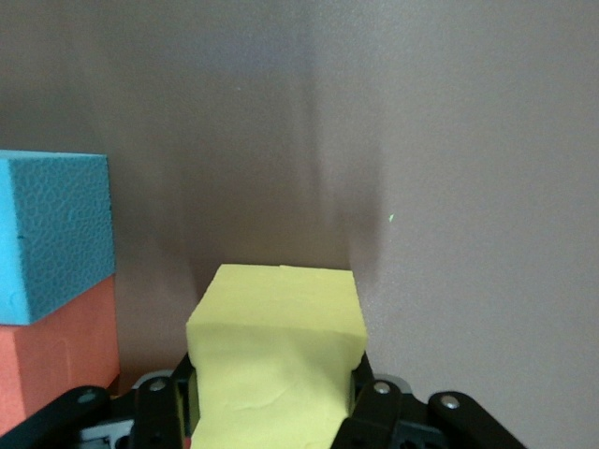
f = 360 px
Question: Looking at this photo, what's the depth of the surface at (x=202, y=166)? [millimeters] Answer in JSON.
Answer: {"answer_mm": 170}

Question: If I'm looking through this camera, how far away is the surface at (x=233, y=348)? [millimeters] Answer in JSON.
Answer: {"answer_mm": 124}

Question: How far is the surface at (x=48, y=209) from where the picture was taken? [millimeters] Answer in JSON.
Answer: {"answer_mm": 133}

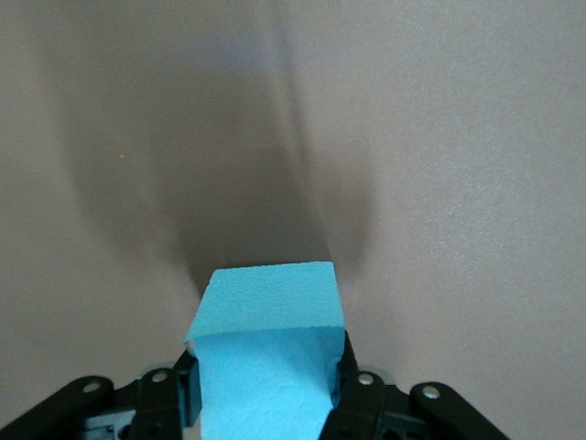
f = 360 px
Question: Looking at this photo, what's the depth of the surface at (x=280, y=396)? [millimeters] Answer in JSON.
Answer: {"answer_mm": 127}

Question: If I'm looking through this camera, how far away is the surface at (x=182, y=223)? [millimeters] Answer in JSON.
Answer: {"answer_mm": 179}

Question: How far is the surface at (x=301, y=282) from where the picture was taken? [millimeters] Answer in JSON.
Answer: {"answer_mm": 153}

